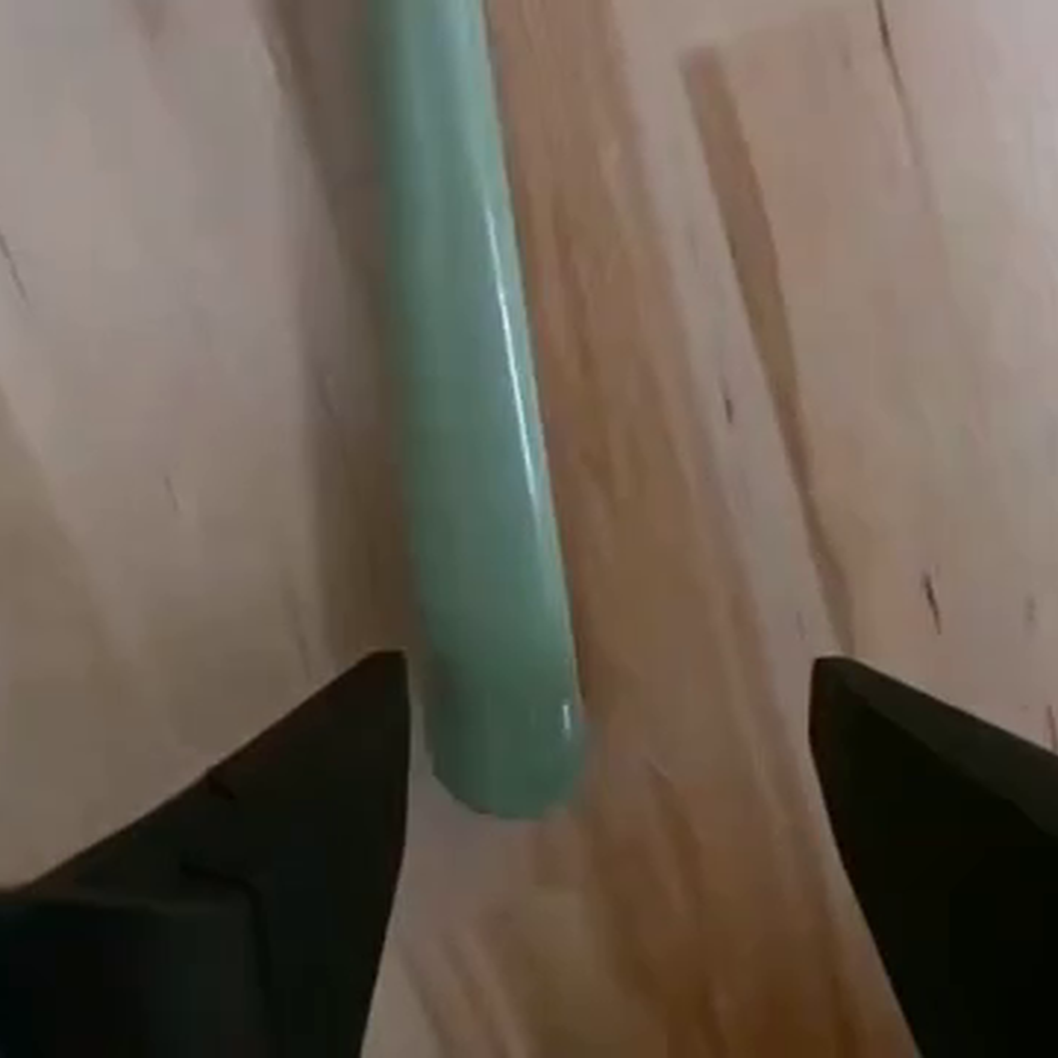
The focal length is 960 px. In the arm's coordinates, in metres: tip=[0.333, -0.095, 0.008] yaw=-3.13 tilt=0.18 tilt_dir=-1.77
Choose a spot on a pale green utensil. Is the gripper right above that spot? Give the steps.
Pale green utensil: pixel (483, 530)
Spot straight below the gripper: (617, 642)
Error right in the picture ~ -0.017 m
Error up in the picture ~ 0.017 m
Picture right, in the arm's axes = (cos(yaw), sin(yaw)) = (cos(-3.13), sin(-3.13)) = (-1.000, -0.012)
Picture up, in the arm's axes = (-sin(yaw), cos(yaw)) = (0.012, -1.000)
Move = error right * picture right + error up * picture up = -0.017 * (-1.000, -0.012) + 0.017 * (0.012, -1.000) = (0.017, -0.017) m
Target = tip + move = (0.333, -0.095) + (0.017, -0.017) = (0.350, -0.112) m
Distance to move = sqrt(0.017**2 + (-0.017)**2) = 0.024 m
Lined up (within 0.02 m)? 0.024 >= 0.02, so no
